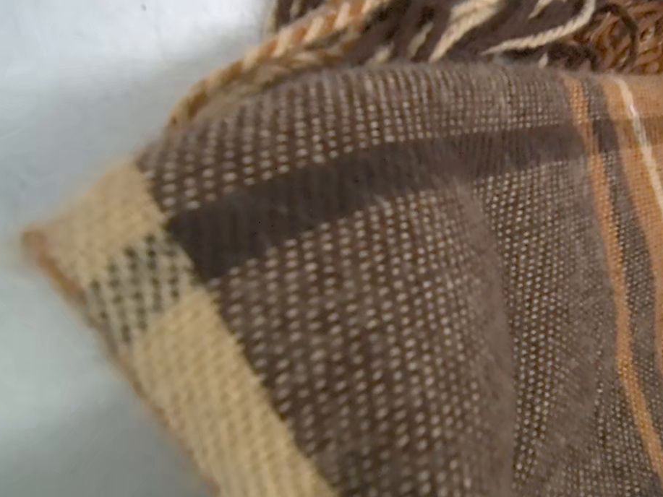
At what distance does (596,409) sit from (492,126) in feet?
0.210

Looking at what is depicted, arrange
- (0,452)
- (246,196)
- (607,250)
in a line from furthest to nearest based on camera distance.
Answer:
1. (607,250)
2. (0,452)
3. (246,196)

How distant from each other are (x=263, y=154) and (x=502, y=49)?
0.306 ft

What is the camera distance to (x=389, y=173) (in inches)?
2.89

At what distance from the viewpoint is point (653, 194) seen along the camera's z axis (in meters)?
0.123

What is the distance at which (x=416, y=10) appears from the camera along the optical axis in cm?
12.2

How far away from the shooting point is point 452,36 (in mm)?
123

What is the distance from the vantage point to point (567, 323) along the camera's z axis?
97mm

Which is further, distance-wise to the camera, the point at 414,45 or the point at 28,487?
the point at 414,45

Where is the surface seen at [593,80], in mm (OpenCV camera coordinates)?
(67, -40, 114)

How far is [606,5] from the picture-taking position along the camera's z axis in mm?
164

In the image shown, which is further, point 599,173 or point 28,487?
point 599,173

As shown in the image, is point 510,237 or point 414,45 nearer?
point 510,237

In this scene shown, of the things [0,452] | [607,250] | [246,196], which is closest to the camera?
[246,196]

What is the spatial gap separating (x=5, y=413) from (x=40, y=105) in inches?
1.98

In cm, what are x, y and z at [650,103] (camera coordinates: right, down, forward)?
(9.4, -4.0, 12.9)

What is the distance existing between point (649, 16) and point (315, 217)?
0.609ft

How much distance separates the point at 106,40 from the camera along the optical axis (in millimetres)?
105

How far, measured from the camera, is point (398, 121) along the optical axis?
0.078m

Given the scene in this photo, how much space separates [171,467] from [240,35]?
8.7 centimetres

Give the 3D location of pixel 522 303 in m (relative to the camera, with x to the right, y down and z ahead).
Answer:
(0.038, 0.010, 0.090)

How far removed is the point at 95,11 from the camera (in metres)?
0.106

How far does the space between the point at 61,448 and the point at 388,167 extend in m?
0.072
